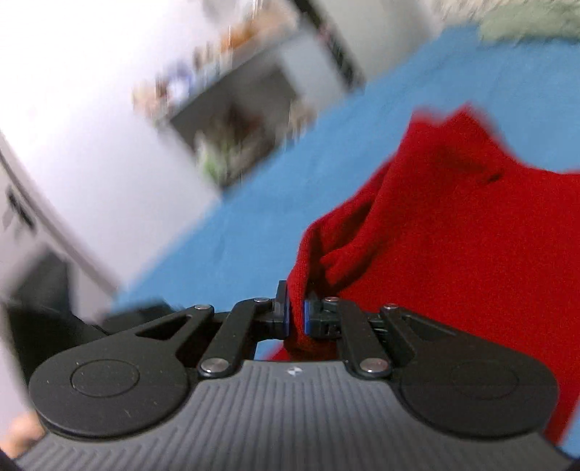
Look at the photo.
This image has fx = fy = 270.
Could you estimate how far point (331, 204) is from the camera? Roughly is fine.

0.34 meters, roughly.

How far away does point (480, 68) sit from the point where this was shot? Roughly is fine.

Depth: 0.47 meters.

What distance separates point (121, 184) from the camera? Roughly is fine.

1.13 meters or so.

